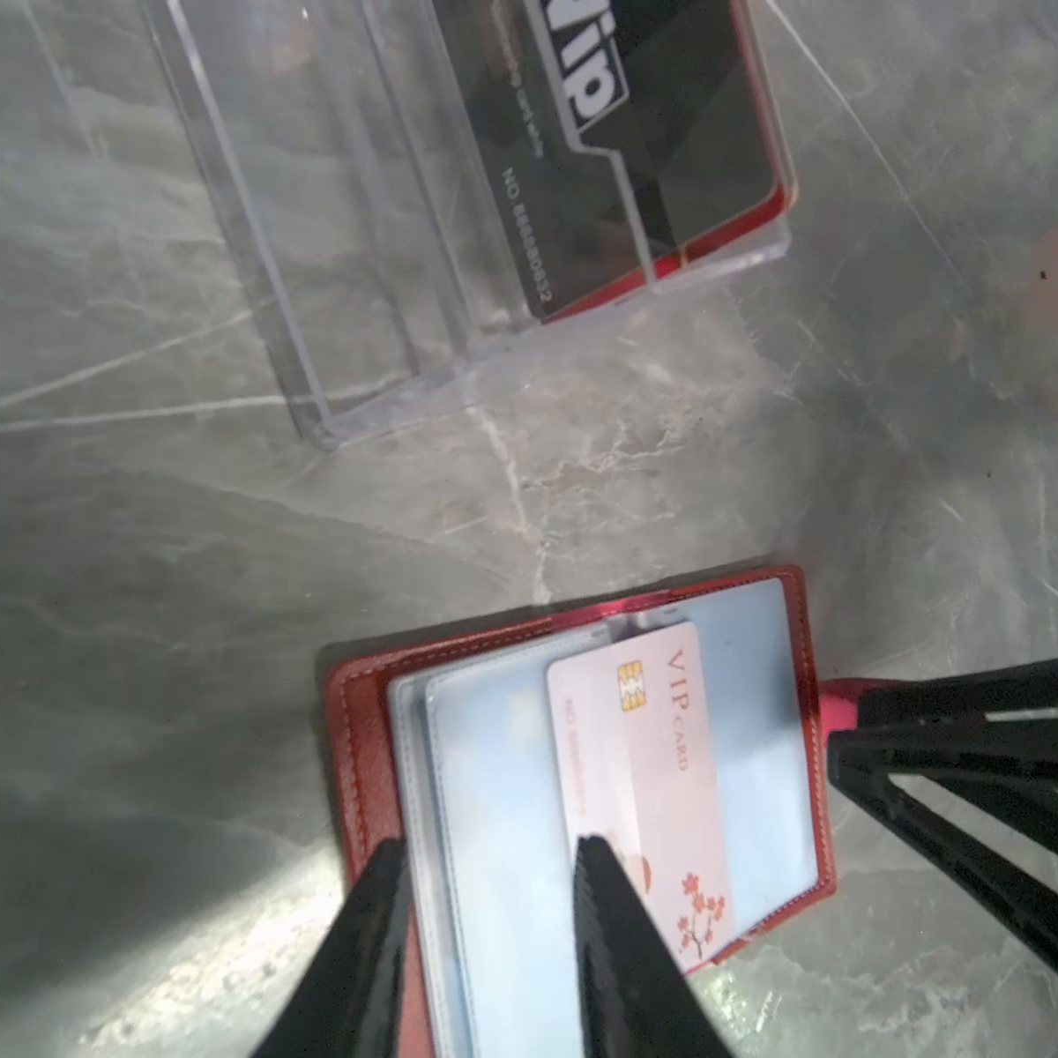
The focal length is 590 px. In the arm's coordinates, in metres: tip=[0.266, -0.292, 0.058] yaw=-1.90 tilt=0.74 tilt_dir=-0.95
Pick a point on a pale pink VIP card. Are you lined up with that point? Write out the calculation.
Pale pink VIP card: pixel (645, 780)
Spot straight below the gripper: (395, 788)
Gap right in the picture ~ 0.073 m
Gap up in the picture ~ -0.008 m
Picture right, in the arm's axes = (cos(yaw), sin(yaw)) = (cos(-1.90), sin(-1.90)) = (-0.323, -0.946)
Picture up, in the arm's axes = (-sin(yaw), cos(yaw)) = (0.946, -0.323)
Move = gap right * picture right + gap up * picture up = 0.073 * (-0.323, -0.946) + (-0.008) * (0.946, -0.323) = (-0.031, -0.066) m
Goal = tip + move = (0.266, -0.292) + (-0.031, -0.066) = (0.235, -0.358) m
Distance to move = sqrt((-0.031)**2 + (-0.066)**2) = 0.073 m
Lined up (within 0.02 m)? 0.073 >= 0.02, so no
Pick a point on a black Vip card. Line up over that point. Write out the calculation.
Black Vip card: pixel (626, 139)
Spot straight below the gripper: (395, 788)
Gap right in the picture ~ 0.027 m
Gap up in the picture ~ 0.125 m
Picture right, in the arm's axes = (cos(yaw), sin(yaw)) = (cos(-1.90), sin(-1.90)) = (-0.323, -0.946)
Picture up, in the arm's axes = (-sin(yaw), cos(yaw)) = (0.946, -0.323)
Move = gap right * picture right + gap up * picture up = 0.027 * (-0.323, -0.946) + 0.125 * (0.946, -0.323) = (0.110, -0.066) m
Goal = tip + move = (0.266, -0.292) + (0.110, -0.066) = (0.376, -0.358) m
Distance to move = sqrt(0.110**2 + (-0.066)**2) = 0.128 m
Lined up to begin with (within 0.02 m)? 0.128 >= 0.02, so no
